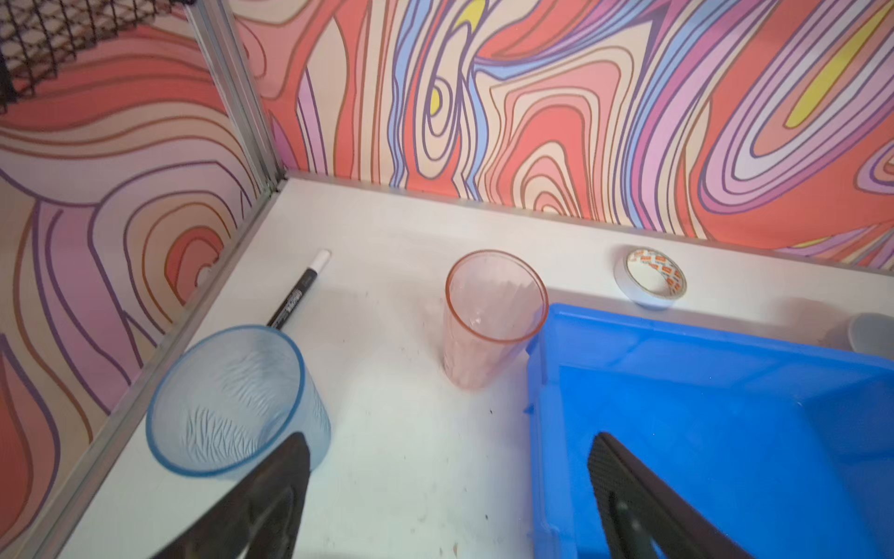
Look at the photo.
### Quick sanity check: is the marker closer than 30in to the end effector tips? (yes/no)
yes

